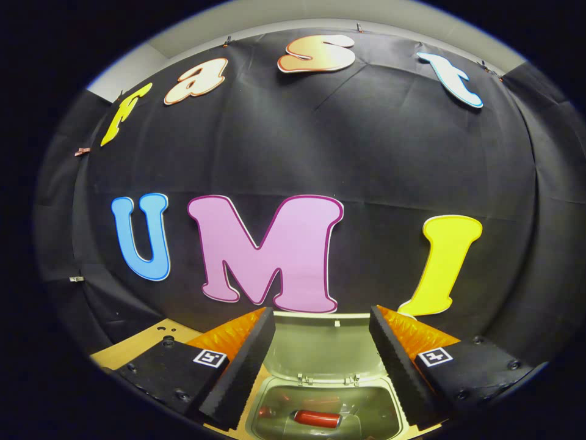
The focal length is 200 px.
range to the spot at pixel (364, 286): 0.362 meters
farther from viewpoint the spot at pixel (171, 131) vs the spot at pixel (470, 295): The spot at pixel (171, 131)
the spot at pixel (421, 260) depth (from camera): 0.325 meters
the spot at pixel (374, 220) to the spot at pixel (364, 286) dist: 0.158 meters
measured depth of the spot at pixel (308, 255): 0.371 meters
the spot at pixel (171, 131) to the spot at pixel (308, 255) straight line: 0.498 meters
